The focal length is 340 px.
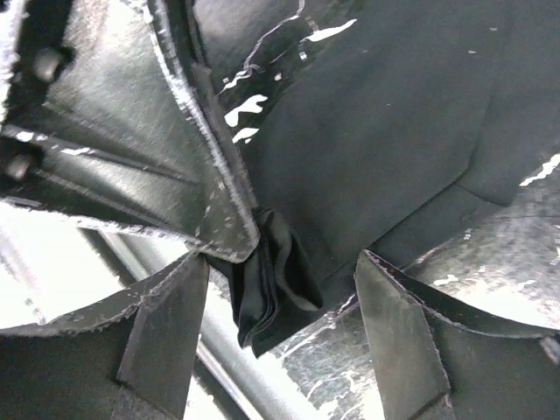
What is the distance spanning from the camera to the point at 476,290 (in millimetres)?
142

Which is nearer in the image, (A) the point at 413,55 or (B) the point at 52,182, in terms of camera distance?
(B) the point at 52,182

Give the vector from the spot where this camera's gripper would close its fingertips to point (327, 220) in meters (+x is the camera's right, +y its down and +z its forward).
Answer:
(0.022, -0.016, 0.007)

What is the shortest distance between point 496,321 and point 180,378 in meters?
0.093

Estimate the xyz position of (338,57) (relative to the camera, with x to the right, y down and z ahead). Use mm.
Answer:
(24, -67, 147)

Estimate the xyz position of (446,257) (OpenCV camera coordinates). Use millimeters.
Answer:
(69, 18, 144)

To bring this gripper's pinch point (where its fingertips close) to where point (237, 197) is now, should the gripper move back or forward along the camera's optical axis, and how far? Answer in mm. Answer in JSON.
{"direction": "back", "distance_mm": 39}

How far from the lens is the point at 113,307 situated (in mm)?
86

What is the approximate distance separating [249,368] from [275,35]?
0.565 feet

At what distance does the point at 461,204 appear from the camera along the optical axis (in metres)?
0.139

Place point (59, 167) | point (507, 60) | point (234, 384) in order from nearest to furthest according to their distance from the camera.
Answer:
point (59, 167) < point (507, 60) < point (234, 384)

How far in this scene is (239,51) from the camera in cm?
15.9

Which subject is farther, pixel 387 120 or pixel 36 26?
pixel 387 120

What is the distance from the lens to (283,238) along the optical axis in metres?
0.126

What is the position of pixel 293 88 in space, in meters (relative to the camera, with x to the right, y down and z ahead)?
(0.005, -0.056, 0.154)

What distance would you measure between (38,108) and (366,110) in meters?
0.116

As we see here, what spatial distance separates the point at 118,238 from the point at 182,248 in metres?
0.042

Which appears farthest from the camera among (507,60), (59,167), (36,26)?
(507,60)

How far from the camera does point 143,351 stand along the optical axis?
0.082 m

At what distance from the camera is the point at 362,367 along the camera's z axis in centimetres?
15.9

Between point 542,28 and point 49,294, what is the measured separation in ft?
0.907

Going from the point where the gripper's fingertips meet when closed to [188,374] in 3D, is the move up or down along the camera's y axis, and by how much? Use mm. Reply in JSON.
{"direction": "down", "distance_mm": 37}

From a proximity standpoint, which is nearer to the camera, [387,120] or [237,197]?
[237,197]

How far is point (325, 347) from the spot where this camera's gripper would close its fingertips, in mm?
52

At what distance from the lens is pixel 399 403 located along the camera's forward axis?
0.094 meters

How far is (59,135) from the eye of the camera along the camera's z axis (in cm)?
8.3

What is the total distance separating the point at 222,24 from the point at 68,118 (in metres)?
0.100
